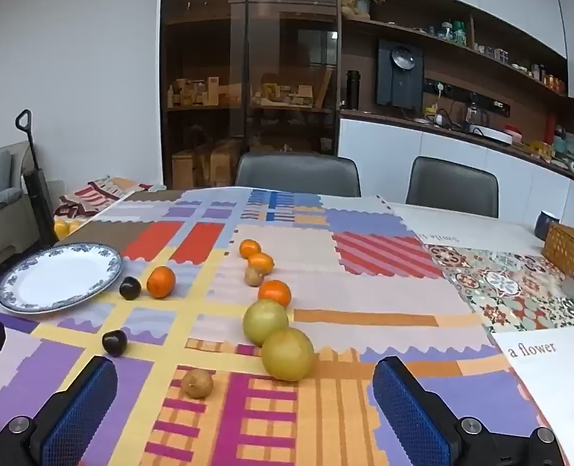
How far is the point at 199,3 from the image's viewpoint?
1.17 meters

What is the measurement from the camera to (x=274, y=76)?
1392mm

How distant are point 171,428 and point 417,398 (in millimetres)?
216

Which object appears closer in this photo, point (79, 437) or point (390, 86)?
point (79, 437)

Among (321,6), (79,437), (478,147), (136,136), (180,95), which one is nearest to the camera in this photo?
(79,437)

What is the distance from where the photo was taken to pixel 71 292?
356mm

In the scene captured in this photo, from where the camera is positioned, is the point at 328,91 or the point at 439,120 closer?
the point at 328,91

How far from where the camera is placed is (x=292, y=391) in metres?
0.26

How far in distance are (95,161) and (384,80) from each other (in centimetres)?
180.6

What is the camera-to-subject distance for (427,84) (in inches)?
61.00

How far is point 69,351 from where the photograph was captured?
0.26 m

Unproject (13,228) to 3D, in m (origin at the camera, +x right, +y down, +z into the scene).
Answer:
(-1.832, -0.090, 1.528)

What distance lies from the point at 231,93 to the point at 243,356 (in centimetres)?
139.7

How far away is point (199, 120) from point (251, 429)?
1514mm

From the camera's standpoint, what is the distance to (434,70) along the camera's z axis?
5.046 feet

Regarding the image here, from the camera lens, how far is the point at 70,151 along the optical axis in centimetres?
167.6

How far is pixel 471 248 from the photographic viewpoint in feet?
2.07

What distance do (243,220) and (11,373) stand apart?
1.709 feet

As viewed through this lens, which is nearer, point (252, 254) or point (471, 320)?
point (471, 320)

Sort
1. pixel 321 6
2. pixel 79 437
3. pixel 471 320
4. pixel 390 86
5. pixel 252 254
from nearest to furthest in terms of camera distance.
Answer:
pixel 79 437
pixel 471 320
pixel 252 254
pixel 321 6
pixel 390 86

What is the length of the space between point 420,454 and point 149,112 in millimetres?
1938

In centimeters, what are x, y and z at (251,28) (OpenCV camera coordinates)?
(-13.0, -97.7, 125.2)

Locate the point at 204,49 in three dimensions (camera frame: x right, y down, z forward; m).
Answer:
(-0.378, -0.936, 1.340)
